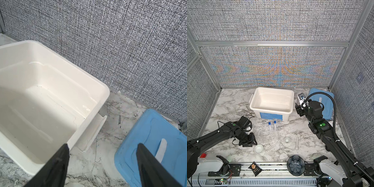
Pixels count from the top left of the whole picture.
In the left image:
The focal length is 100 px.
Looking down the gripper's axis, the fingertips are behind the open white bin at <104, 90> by 21.1 cm.
